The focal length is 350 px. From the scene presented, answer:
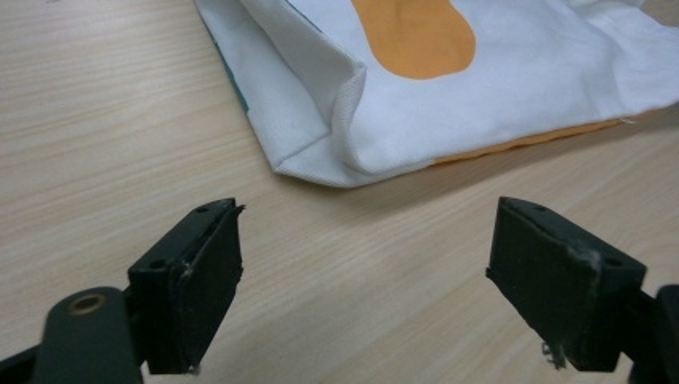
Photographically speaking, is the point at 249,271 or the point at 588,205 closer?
the point at 249,271

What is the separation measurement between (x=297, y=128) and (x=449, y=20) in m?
0.13

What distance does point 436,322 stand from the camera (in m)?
0.14

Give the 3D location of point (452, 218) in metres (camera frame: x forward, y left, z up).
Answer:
(0.170, -0.055, -0.013)

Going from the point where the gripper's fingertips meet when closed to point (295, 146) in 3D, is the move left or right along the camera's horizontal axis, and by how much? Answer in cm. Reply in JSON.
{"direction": "left", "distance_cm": 3.1}

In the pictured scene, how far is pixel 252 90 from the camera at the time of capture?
0.617ft

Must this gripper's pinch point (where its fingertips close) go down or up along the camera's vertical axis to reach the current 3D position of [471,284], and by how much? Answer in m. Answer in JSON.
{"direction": "down", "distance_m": 0.033}

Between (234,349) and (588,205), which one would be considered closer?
(234,349)

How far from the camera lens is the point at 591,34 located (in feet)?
0.82

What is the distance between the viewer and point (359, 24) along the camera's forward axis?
0.693 ft

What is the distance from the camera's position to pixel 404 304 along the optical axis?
0.462 feet

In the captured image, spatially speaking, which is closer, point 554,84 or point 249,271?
point 249,271

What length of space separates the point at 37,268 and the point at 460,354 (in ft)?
0.52

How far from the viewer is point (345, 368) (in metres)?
0.12

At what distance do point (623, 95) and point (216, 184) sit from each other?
0.869ft

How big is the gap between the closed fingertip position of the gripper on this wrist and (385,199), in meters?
0.06

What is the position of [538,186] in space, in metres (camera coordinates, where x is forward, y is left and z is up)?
(0.192, -0.111, 0.003)

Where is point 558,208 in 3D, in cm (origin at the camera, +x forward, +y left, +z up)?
(18.4, -11.7, -0.9)

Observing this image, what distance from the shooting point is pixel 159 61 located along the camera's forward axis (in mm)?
206

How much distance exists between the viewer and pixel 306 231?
15.4cm

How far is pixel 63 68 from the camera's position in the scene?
18.9 centimetres

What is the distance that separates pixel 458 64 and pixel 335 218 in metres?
0.12

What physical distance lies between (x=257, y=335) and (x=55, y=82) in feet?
0.56

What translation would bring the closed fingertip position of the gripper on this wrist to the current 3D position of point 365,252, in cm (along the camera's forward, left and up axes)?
(3.8, -0.2, -1.9)

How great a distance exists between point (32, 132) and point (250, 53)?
11.2cm
